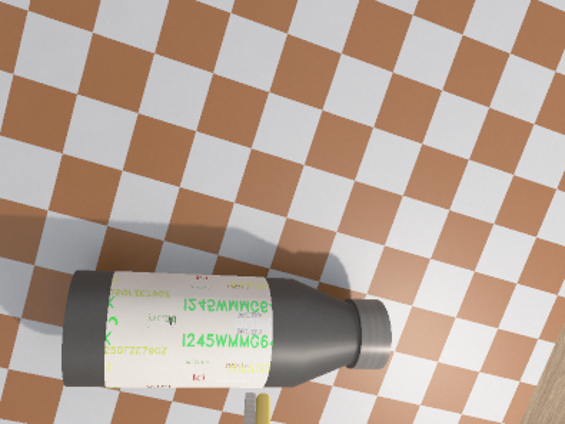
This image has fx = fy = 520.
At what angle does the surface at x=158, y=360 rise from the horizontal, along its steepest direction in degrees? 5°
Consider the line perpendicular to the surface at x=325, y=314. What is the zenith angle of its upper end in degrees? 52°
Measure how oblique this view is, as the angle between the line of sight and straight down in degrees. 17°
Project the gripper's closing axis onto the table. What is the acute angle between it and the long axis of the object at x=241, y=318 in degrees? 3°
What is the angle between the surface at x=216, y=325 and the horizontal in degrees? 29°
